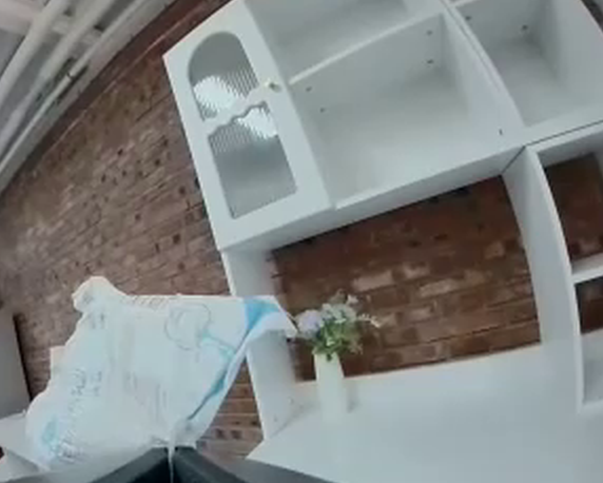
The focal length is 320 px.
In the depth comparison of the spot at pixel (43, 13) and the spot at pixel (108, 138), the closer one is the spot at pixel (43, 13).
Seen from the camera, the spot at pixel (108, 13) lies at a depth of 126 centimeters.
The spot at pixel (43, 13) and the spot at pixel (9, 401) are 243 centimeters apart.
